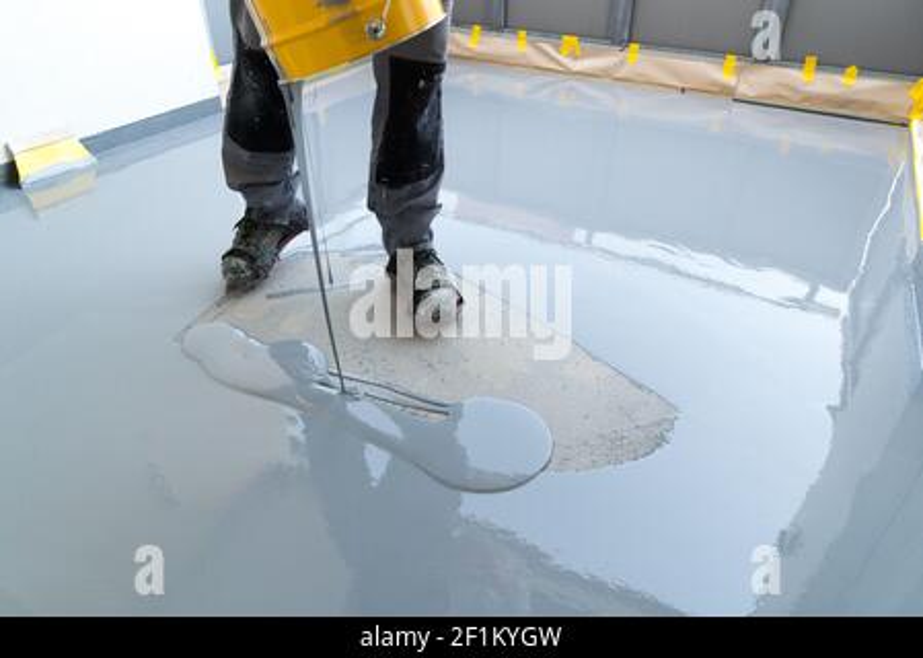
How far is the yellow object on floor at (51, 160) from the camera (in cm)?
203.7
